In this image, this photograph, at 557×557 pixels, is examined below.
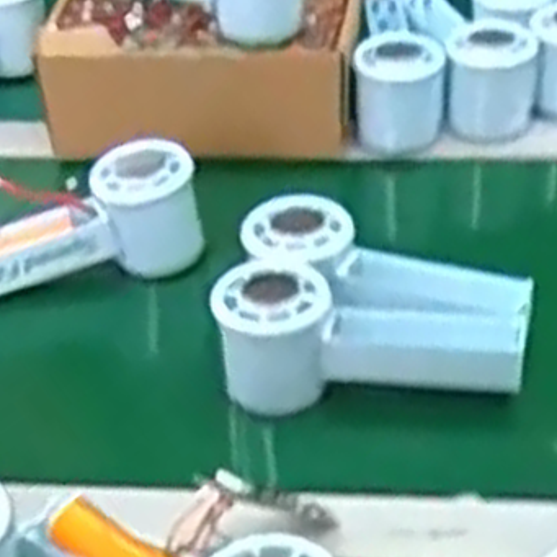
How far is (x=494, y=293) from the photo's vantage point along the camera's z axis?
64.2 cm

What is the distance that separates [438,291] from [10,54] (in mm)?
447

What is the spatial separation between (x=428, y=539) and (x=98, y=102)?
17.56 inches

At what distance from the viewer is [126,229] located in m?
0.737

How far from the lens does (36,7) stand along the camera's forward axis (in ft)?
3.052

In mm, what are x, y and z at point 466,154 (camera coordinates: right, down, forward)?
(124, -81, 853)

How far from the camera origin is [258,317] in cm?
60.9

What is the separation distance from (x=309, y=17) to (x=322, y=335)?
0.295 m

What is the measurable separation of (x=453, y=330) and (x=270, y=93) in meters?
0.421

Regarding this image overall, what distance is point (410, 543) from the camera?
567 mm

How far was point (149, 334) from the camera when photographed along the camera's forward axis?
78.3 cm

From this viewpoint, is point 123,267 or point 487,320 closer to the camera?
point 487,320

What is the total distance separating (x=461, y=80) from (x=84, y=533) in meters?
0.433

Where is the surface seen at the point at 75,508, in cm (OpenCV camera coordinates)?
(-8.4, 9.6, 52.8)

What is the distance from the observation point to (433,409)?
2.191 ft

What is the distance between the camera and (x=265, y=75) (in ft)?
3.245

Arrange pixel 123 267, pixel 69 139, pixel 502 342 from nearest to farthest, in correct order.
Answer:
pixel 502 342 → pixel 123 267 → pixel 69 139

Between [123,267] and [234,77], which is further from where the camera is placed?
[234,77]

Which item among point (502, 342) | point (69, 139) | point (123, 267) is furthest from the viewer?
point (69, 139)

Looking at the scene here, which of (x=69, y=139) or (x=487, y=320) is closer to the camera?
(x=487, y=320)

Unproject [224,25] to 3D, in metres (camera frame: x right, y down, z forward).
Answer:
(-0.033, -0.156, 0.815)

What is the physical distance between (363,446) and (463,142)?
258 millimetres

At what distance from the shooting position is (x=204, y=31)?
32.73 inches
